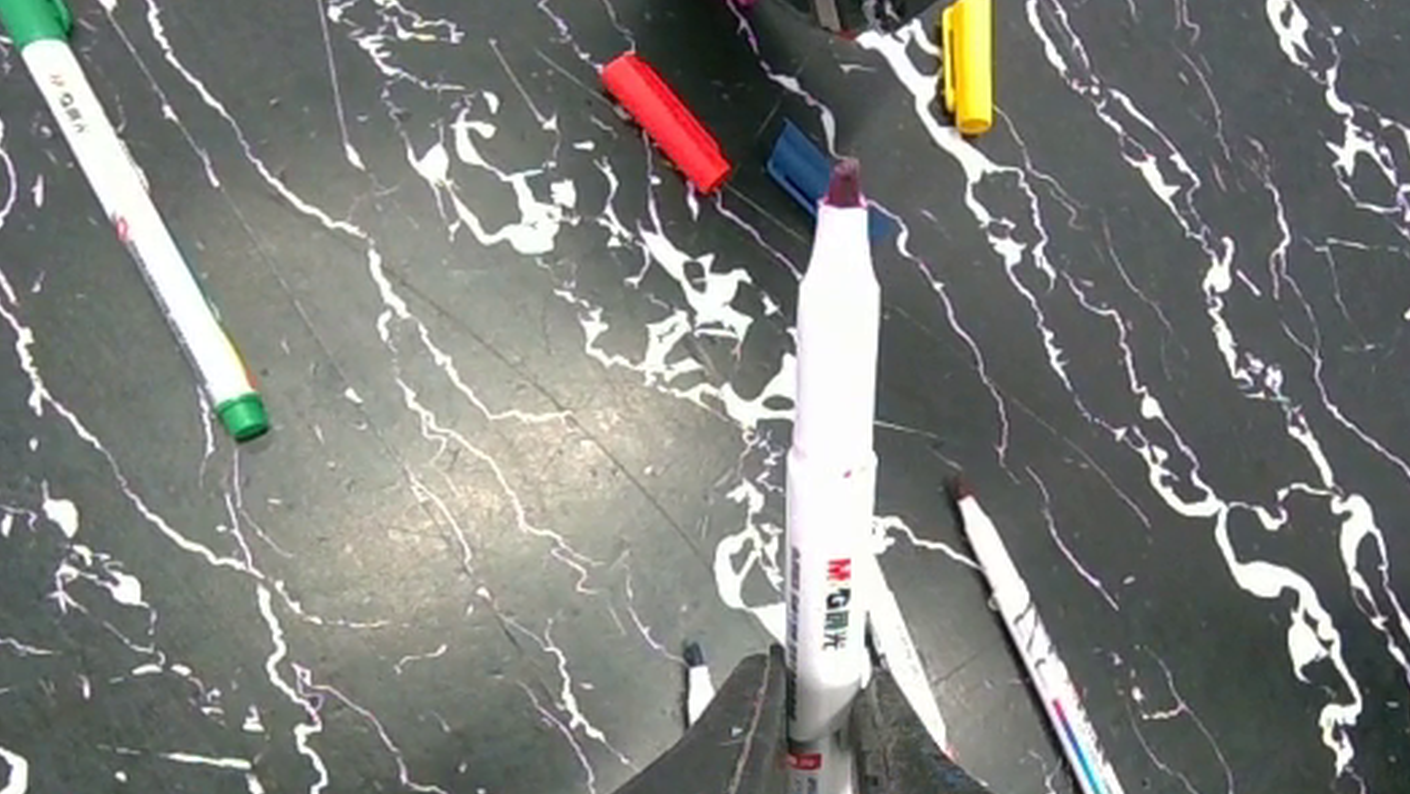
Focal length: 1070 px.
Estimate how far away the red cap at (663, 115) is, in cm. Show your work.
Real span ≈ 4.2 cm
Edges: (614, 62), (722, 179)
Apparent span = √((722 - 614)² + (179 - 62)²) = 159 px
Distance from the camera = focal length · real span / apparent span = 1070 · 4.2 / 159 = 28.3 cm
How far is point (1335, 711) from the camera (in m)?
0.359
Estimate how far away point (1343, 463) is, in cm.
37.0
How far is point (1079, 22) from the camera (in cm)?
35.1
